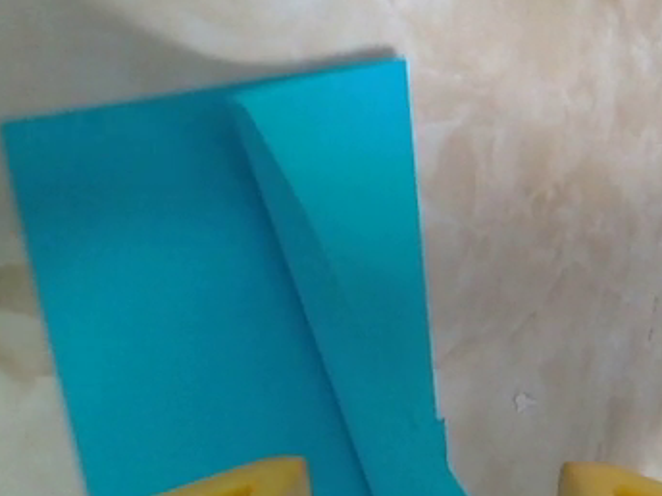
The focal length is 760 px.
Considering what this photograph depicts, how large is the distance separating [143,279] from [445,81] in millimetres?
100

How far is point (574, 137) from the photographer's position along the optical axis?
10.12 inches

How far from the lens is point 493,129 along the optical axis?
8.64 inches

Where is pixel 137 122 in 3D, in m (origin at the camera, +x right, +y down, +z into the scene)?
(-0.034, -0.022, 0.138)

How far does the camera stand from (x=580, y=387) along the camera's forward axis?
0.284 m

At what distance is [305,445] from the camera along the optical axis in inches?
6.96

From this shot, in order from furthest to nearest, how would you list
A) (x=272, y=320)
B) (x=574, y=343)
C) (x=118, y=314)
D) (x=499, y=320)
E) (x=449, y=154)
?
(x=574, y=343) > (x=499, y=320) > (x=449, y=154) > (x=272, y=320) > (x=118, y=314)

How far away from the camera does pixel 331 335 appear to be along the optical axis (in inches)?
6.73

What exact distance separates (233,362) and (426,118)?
3.21 inches

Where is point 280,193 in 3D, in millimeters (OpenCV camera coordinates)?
(-10, -11, 157)

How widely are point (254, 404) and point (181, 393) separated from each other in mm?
19

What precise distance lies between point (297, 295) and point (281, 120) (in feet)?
0.126

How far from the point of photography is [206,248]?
152 mm

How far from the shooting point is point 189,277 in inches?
5.90

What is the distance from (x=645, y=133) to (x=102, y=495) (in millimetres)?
252

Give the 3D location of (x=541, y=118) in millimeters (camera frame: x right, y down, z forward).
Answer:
(69, -42, 240)

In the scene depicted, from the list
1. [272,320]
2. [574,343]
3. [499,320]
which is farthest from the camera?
[574,343]

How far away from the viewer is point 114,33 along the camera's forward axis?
0.438 feet

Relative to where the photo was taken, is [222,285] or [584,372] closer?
[222,285]

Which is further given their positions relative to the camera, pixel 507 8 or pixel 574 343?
pixel 574 343

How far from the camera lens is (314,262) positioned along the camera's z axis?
163 mm

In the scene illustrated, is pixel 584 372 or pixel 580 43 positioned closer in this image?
pixel 580 43

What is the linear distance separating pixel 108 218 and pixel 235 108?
0.108 ft
